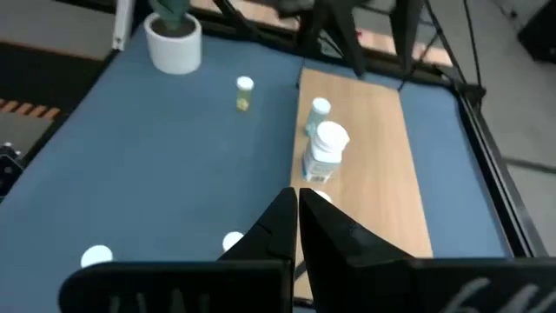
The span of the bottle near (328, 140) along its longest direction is 8 cm.
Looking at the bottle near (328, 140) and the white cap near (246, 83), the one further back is the white cap.
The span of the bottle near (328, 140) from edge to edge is 4 cm.
